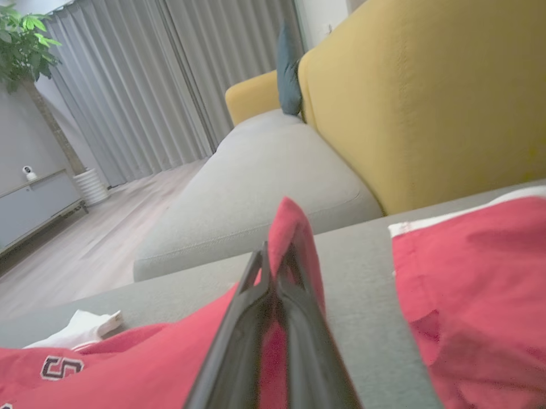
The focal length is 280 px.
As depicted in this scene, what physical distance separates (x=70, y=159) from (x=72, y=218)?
658 mm

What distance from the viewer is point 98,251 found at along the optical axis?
1.708 metres

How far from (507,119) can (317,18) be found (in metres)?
2.290

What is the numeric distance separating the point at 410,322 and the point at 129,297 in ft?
1.182

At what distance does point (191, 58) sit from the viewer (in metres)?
3.365

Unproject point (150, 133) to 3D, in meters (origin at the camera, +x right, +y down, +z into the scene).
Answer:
(-1.571, -0.904, 3.652)

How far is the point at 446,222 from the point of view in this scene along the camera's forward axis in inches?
8.61

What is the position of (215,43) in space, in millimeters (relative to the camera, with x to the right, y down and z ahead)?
(-657, -1831, 3310)

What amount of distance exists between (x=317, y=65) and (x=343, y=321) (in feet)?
3.370

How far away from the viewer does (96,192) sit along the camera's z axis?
312.3 cm

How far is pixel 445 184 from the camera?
1.489 feet

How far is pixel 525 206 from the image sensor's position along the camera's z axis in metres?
0.191

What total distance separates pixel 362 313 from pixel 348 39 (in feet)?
1.879

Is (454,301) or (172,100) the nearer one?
(454,301)

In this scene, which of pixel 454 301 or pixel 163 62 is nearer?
pixel 454 301

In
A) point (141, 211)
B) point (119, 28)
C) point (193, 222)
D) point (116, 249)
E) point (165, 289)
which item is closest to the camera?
point (165, 289)

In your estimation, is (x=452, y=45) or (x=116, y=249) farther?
(x=116, y=249)

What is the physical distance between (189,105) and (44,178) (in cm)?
174.7

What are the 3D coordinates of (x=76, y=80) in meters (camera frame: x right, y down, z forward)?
(-2.380, -1.506, 3.433)

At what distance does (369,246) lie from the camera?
313mm

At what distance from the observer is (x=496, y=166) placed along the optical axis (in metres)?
0.433

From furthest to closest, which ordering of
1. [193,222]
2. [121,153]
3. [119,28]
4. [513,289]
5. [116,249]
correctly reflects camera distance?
[121,153] → [119,28] → [116,249] → [193,222] → [513,289]

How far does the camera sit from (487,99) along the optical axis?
0.399 metres
